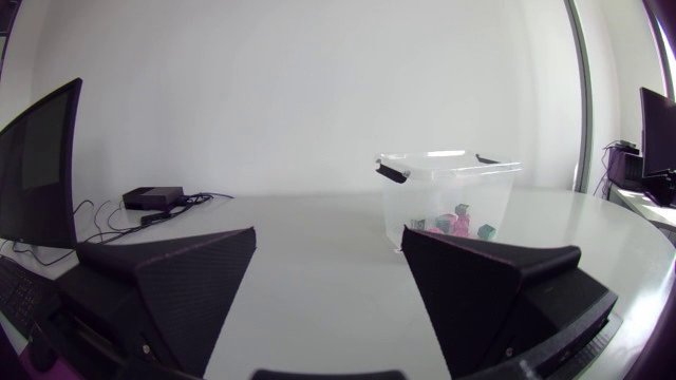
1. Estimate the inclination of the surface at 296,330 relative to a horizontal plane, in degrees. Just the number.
0
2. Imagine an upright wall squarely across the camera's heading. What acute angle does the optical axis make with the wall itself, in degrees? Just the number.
73
